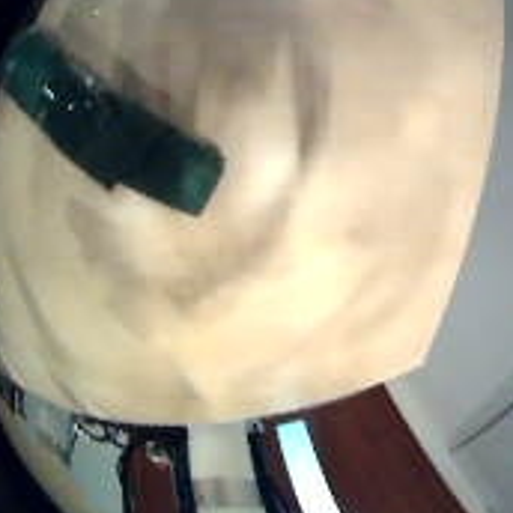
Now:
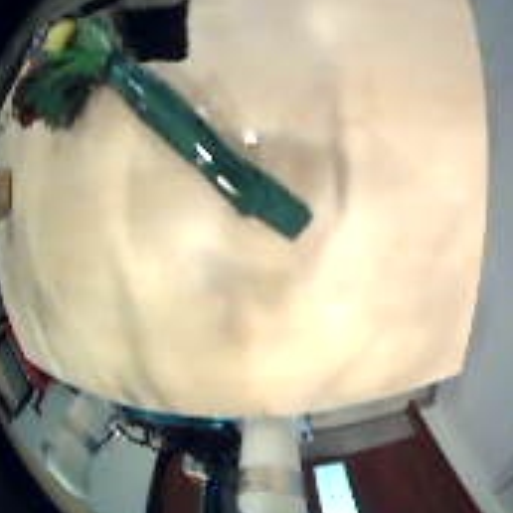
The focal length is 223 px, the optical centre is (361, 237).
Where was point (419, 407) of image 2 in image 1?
hidden
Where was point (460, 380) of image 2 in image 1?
hidden
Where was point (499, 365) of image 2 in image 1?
[457, 331]
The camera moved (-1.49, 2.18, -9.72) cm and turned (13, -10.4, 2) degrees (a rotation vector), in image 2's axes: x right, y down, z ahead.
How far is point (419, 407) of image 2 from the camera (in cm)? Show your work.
Same point in image 1: hidden, so can't triangulate
Depth: about 131.5 cm
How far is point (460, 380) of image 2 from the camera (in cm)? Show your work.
Same point in image 1: hidden, so can't triangulate
Depth: about 98.9 cm
